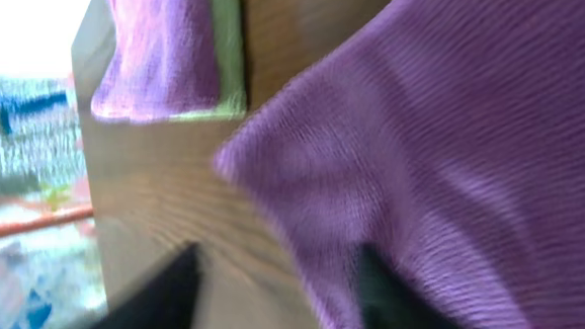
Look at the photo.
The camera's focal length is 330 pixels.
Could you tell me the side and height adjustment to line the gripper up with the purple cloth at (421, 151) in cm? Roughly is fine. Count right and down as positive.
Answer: (5, -2)
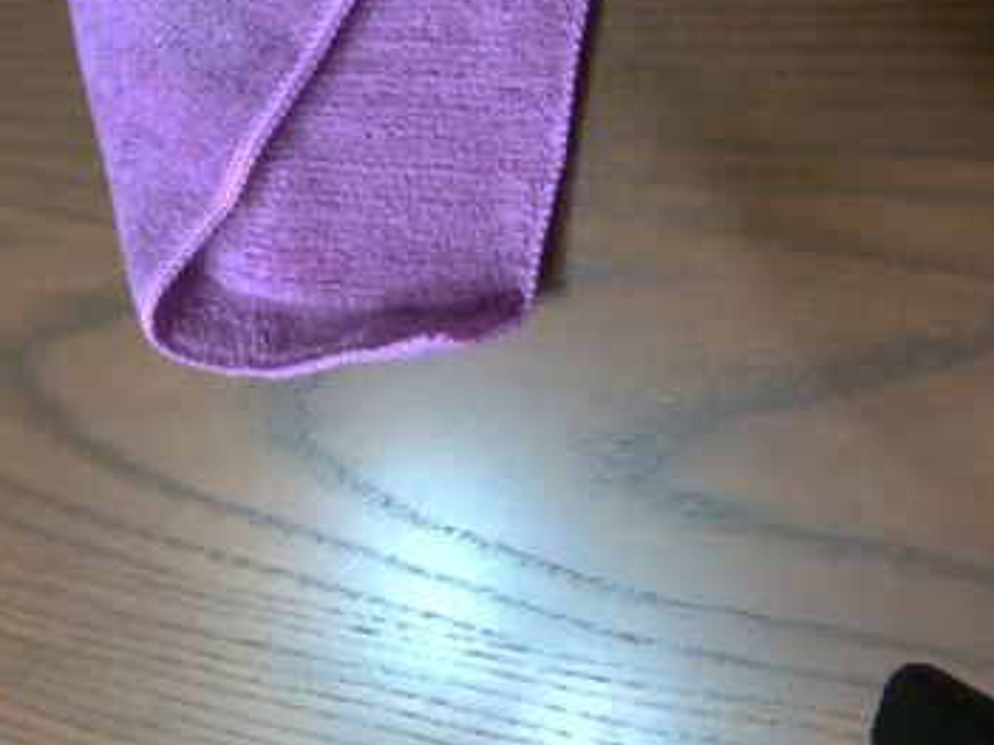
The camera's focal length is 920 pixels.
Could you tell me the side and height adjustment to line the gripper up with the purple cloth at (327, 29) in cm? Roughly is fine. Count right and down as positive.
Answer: (-2, -6)
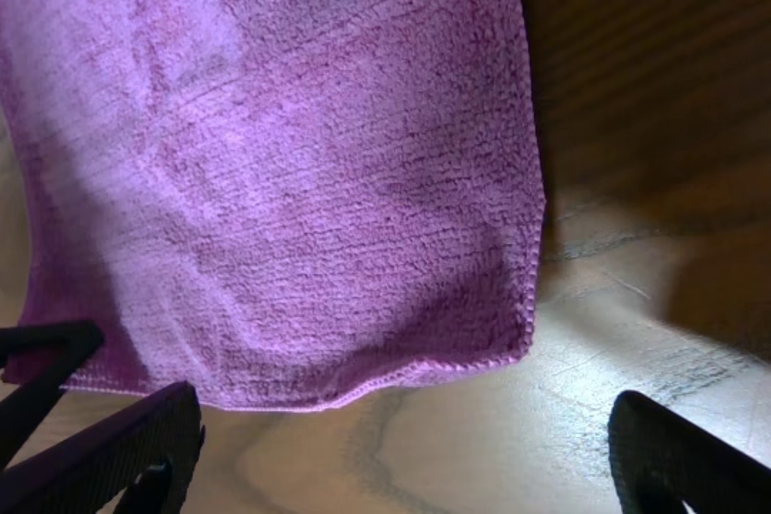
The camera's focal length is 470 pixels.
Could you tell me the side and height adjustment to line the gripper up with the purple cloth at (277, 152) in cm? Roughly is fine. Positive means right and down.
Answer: (-4, -4)
